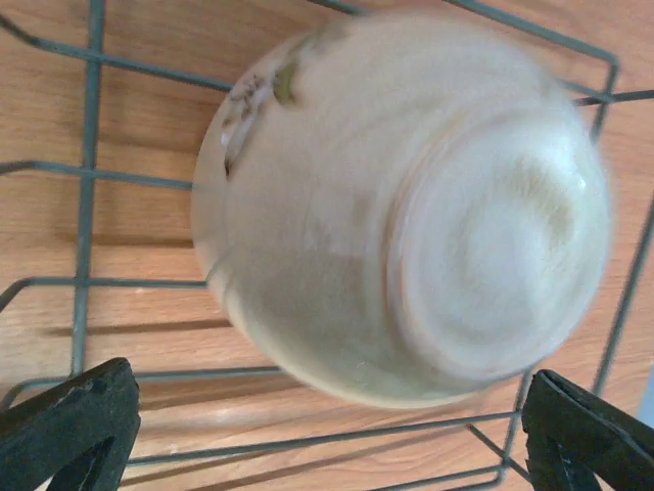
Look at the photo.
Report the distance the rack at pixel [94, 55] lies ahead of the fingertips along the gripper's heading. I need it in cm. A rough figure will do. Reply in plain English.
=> About 5 centimetres along the axis.
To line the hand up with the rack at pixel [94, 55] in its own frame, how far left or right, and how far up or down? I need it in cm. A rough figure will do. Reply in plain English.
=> The gripper should go 6 centimetres to the left and 7 centimetres up.
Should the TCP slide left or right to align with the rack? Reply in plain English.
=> Left, that's it.
